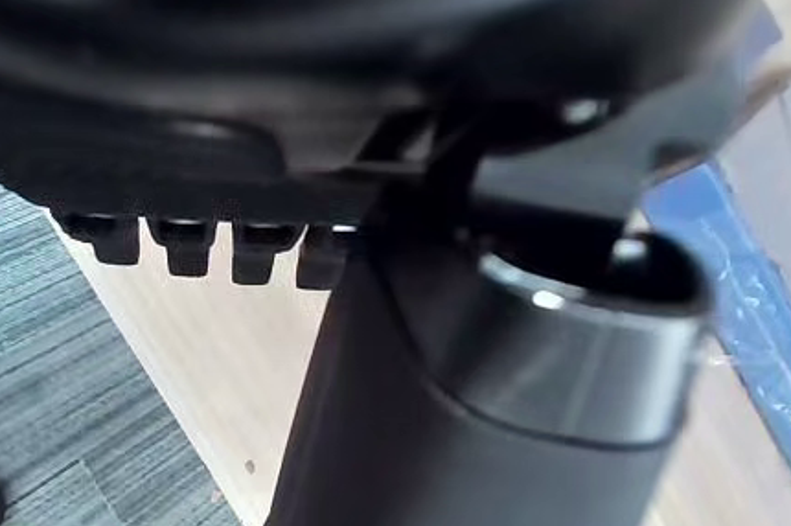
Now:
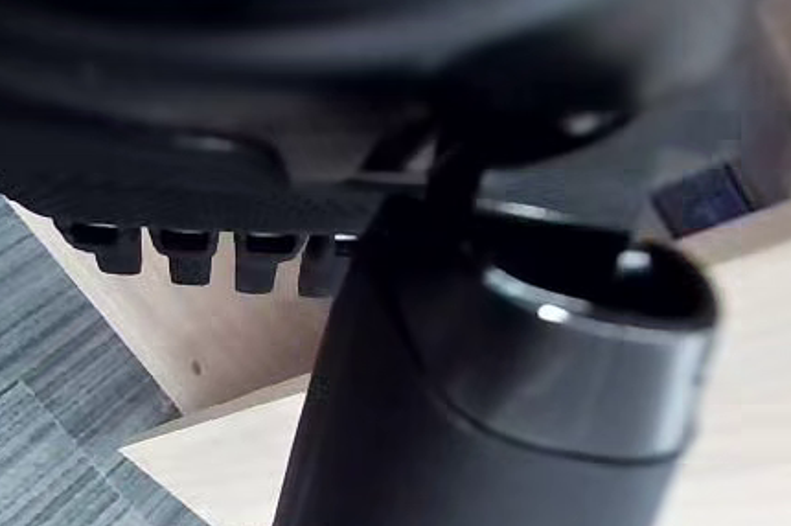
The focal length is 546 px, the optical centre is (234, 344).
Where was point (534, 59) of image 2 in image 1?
on the gripper
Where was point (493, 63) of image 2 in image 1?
on the gripper
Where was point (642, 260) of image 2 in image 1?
on the gripper
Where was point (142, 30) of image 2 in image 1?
on the gripper
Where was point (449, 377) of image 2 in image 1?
on the gripper
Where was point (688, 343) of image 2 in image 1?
on the gripper
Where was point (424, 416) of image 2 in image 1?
on the gripper
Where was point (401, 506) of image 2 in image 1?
on the gripper
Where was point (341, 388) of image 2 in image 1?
on the gripper
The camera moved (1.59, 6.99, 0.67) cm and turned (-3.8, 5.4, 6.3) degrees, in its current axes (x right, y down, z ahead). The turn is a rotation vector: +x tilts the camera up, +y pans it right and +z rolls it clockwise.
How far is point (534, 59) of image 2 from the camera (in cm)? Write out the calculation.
Match in image 1: it moves with the camera, so can't triangulate
Depth by eye ≈ 4.3 cm
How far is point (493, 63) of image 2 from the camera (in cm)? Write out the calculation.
Match in image 1: it moves with the camera, so can't triangulate
Depth by eye ≈ 4.3 cm
